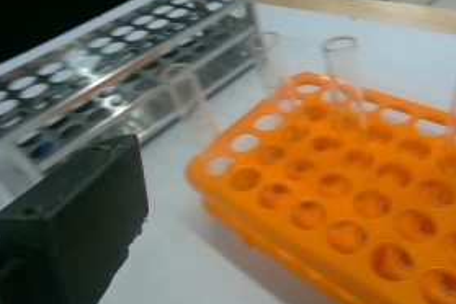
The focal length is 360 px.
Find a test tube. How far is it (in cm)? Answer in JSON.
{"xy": [180, 79], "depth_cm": 16.5}
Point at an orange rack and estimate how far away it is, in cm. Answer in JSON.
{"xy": [352, 213], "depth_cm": 17.2}
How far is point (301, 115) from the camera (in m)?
0.234
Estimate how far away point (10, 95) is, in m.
0.265
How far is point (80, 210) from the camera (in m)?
0.066
